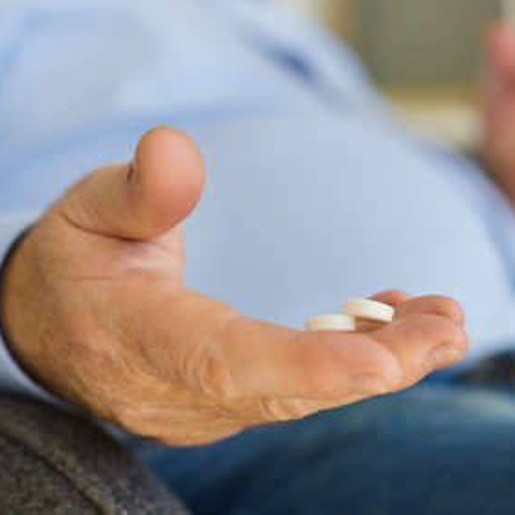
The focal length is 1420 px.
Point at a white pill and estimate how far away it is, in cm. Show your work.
Position in the image: (368, 309)
Opposite edges: (344, 306), (394, 313)
Size in the image = √((394 - 344)² + (313 - 306)²) = 50 px
Physical size ≈ 1.3 cm
Depth = focal length · physical size / size in the image = 1420 · 1.3 / 50 = 36.9 cm
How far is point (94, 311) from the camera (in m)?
0.387
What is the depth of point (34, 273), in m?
0.410
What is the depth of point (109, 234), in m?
0.391
